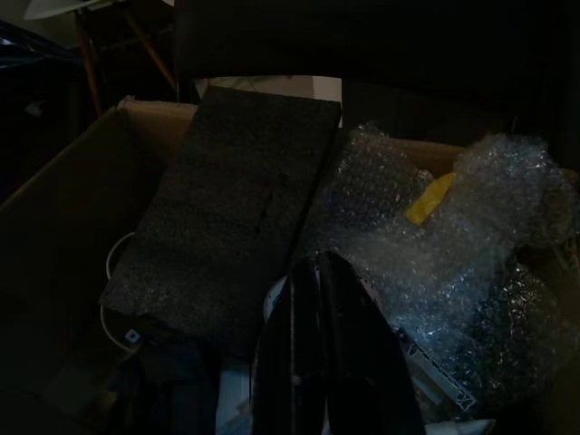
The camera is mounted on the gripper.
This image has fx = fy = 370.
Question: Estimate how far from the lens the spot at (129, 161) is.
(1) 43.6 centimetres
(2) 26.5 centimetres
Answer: 1

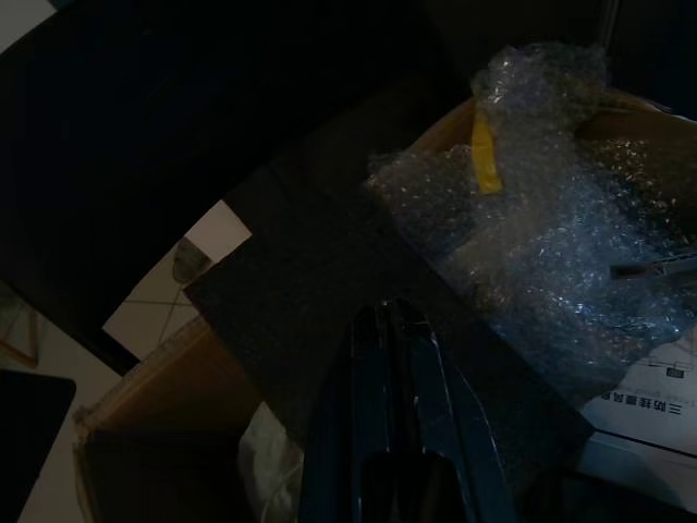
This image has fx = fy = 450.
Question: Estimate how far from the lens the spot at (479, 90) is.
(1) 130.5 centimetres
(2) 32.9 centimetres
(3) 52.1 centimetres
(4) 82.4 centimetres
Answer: 2

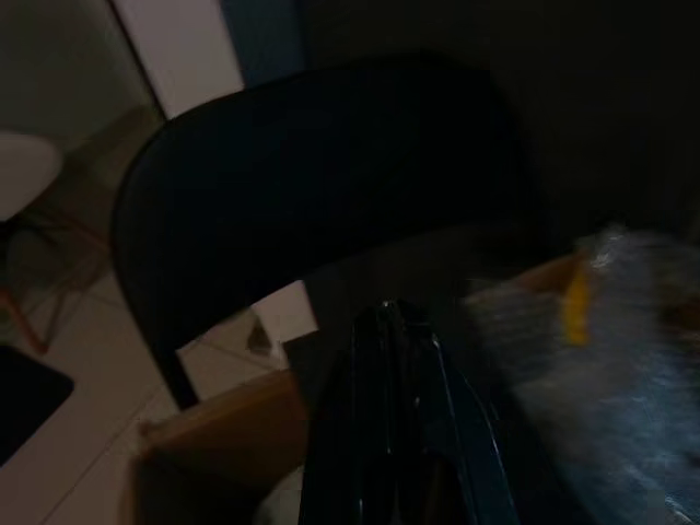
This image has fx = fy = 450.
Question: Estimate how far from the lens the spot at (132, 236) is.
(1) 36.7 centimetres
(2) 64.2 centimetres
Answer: 1

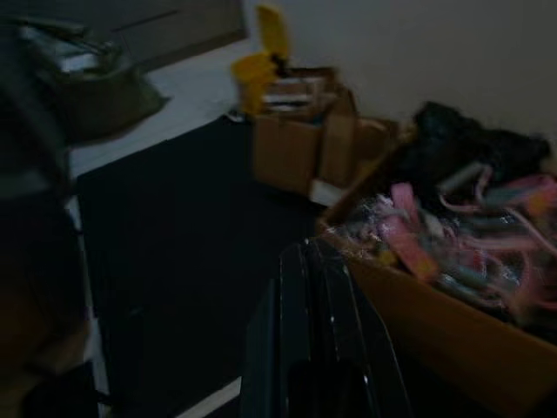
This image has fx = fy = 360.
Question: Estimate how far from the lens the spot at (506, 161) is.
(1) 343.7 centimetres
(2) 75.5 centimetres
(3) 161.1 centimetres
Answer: 2

